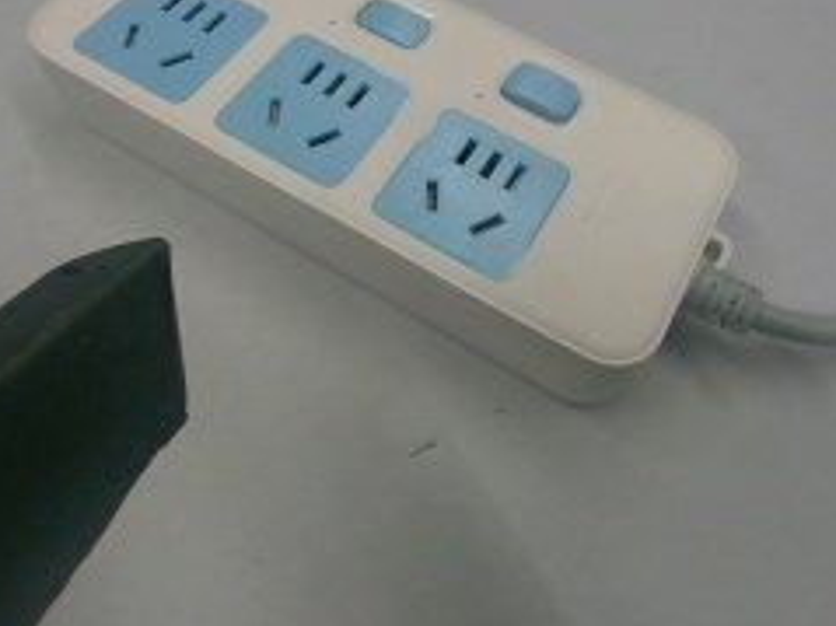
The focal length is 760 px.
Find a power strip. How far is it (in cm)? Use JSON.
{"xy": [386, 201], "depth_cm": 16.3}
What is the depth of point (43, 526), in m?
0.067
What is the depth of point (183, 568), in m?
0.150
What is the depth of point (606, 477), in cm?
16.6
